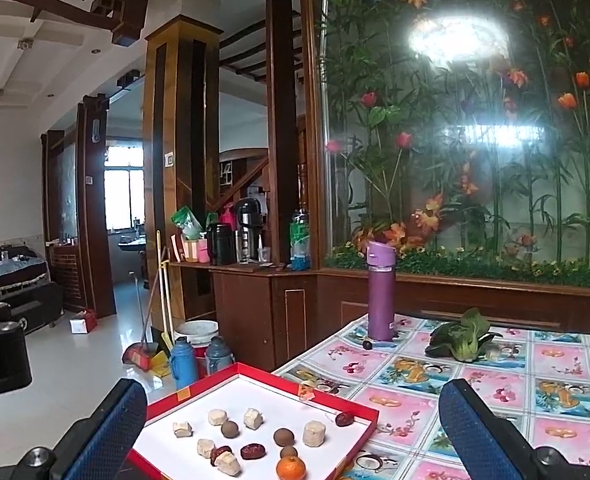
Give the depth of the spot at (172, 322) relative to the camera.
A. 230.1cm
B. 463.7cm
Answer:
A
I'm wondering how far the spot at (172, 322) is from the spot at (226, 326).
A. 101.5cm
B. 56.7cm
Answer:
B
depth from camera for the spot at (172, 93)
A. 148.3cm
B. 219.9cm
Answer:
B
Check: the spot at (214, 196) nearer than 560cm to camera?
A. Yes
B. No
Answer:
A
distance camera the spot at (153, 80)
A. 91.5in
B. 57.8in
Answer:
A
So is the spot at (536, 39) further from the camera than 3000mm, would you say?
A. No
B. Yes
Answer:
A
